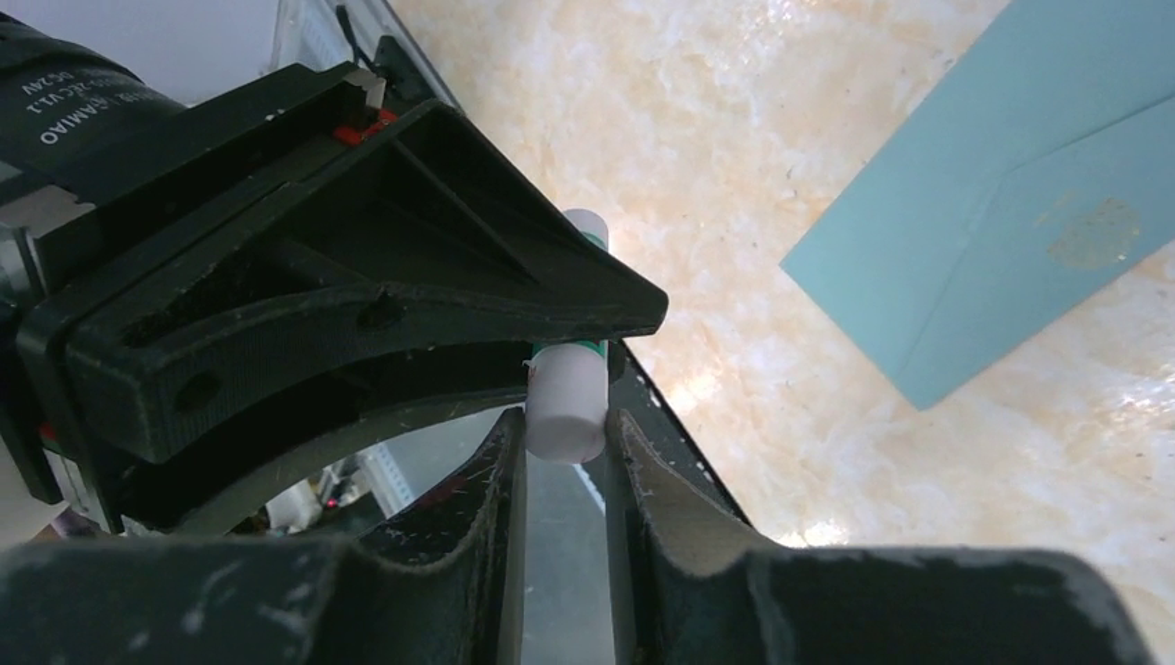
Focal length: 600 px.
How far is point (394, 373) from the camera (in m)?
0.146
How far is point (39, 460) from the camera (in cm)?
10.2
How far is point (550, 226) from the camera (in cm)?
15.6
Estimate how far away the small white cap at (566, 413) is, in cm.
14.1
